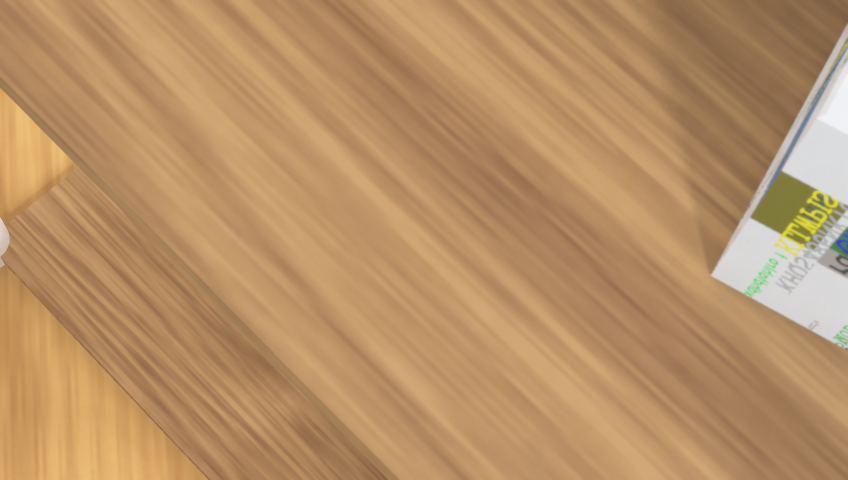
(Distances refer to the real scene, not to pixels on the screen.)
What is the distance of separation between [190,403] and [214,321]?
0.112 ft

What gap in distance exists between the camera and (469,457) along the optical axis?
0.771ft

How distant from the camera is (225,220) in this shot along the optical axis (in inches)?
9.85

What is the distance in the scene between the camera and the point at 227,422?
0.512 metres

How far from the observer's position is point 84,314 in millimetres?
526

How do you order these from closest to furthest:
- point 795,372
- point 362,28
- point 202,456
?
point 795,372 → point 362,28 → point 202,456

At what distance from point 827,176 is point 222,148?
11.3cm

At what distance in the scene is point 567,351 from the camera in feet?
0.799

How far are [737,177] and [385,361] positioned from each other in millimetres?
78

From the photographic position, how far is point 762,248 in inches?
9.13

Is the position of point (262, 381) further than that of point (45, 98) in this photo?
Yes

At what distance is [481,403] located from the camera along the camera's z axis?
239 millimetres

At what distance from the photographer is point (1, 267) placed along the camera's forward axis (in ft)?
1.777

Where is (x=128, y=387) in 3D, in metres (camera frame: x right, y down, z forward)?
(-0.113, 0.057, 0.516)

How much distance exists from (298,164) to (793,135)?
0.091 meters

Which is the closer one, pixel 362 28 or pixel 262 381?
pixel 362 28

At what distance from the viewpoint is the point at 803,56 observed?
0.271m

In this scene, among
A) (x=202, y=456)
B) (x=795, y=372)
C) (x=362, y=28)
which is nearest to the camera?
(x=795, y=372)

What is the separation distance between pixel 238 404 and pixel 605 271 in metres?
0.291

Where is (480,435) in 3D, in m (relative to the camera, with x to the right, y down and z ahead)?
(0.010, 0.034, 0.237)

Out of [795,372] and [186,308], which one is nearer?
[795,372]

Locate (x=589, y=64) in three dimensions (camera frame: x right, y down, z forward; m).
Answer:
(0.033, -0.035, 0.268)
